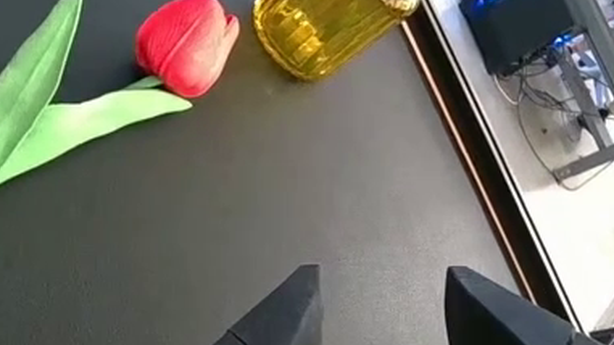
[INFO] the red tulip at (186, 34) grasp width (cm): 4
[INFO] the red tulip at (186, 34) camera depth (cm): 21
